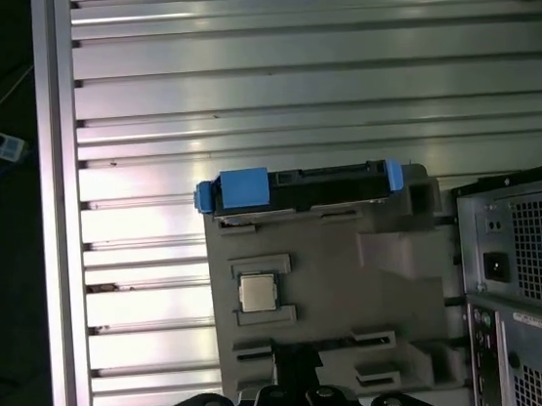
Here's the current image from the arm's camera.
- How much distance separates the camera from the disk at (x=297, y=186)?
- 219 millimeters
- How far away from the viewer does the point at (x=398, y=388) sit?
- 358 millimeters
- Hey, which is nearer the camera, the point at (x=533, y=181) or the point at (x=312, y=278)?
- the point at (x=533, y=181)
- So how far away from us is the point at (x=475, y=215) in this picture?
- 363 millimeters
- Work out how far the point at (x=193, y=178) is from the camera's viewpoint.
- 374 millimeters
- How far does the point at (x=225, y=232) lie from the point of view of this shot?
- 325 millimeters
